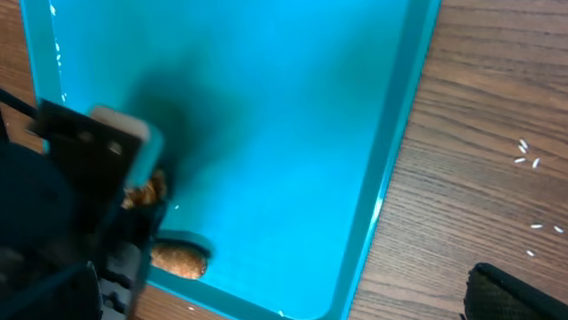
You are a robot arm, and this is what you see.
Q1. Of the two, point (272, 135) and point (351, 77), which is closest to the camera?
A1. point (351, 77)

Q2. Which is farther from the spot the photo was taken from, point (246, 75) or point (132, 185)?
A2. point (246, 75)

Q3. Can you measure point (351, 51) to point (132, 185)?
A3. 15.2 cm

Q4. How far is point (272, 135) away from point (112, 43)?
A4. 14.7 cm

Q5. Tell me the distance between the camera and point (351, 51).
A5. 23.3 cm

